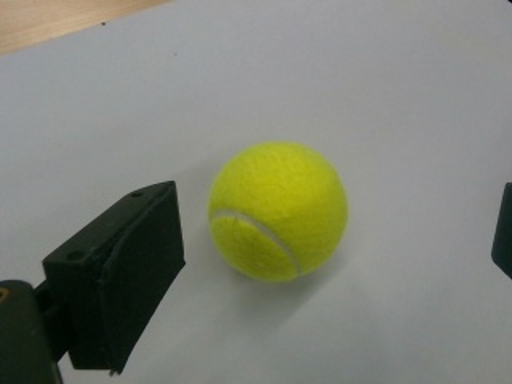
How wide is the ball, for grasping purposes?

6.1 centimeters

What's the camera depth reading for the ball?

13.8 centimeters

